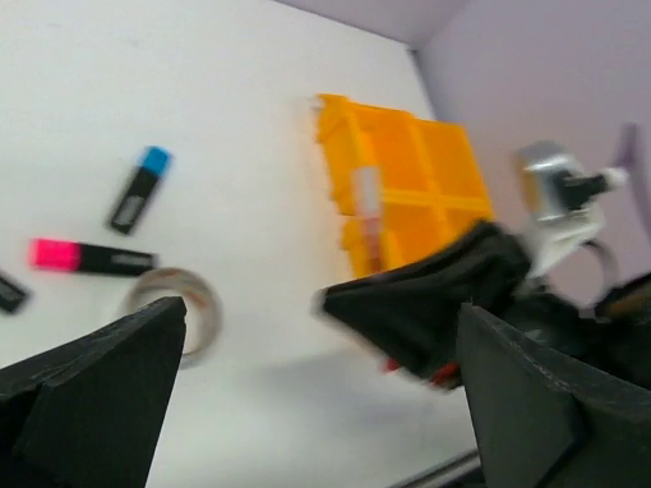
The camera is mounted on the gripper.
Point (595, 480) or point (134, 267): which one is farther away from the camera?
point (134, 267)
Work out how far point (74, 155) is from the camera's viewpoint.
49.6cm
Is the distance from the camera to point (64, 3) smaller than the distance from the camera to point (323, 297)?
no
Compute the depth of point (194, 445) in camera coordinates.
44.8cm
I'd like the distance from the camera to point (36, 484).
7.9cm
